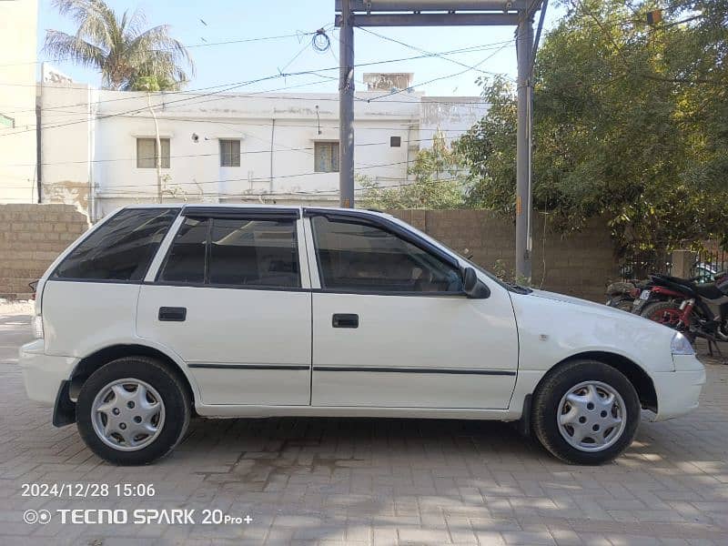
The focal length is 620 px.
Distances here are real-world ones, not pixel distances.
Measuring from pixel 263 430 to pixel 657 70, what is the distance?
7.64 m

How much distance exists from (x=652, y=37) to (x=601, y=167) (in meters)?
2.11

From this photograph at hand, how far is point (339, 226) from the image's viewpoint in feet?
14.7

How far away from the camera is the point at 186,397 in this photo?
425 centimetres

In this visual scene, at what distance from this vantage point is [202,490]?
3877 millimetres

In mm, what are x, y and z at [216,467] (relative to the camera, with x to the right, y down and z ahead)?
(-1012, 1330, 4277)

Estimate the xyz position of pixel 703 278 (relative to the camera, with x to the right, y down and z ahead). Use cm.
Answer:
(589, 9, 1083)

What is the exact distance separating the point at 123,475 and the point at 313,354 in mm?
1475

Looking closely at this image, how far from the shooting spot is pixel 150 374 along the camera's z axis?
4164 mm

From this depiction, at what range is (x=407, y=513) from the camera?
358 cm

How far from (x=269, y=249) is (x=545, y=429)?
2264 millimetres

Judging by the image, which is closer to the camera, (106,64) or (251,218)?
(251,218)

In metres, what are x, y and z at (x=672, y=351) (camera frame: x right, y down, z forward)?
(2.15, 0.55, 4.36)

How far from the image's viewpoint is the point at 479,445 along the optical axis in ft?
15.7

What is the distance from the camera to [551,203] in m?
11.8

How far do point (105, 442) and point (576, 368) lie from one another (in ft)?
10.6

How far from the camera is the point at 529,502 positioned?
12.3 ft

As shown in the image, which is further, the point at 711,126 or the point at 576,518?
the point at 711,126

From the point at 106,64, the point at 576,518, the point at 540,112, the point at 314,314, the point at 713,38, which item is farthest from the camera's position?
the point at 106,64

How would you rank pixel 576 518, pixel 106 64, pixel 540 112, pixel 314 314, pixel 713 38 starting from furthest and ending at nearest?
1. pixel 106 64
2. pixel 540 112
3. pixel 713 38
4. pixel 314 314
5. pixel 576 518

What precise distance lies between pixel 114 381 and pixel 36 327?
2.15 ft

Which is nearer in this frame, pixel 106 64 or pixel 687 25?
pixel 687 25

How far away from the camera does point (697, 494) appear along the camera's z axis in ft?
12.8
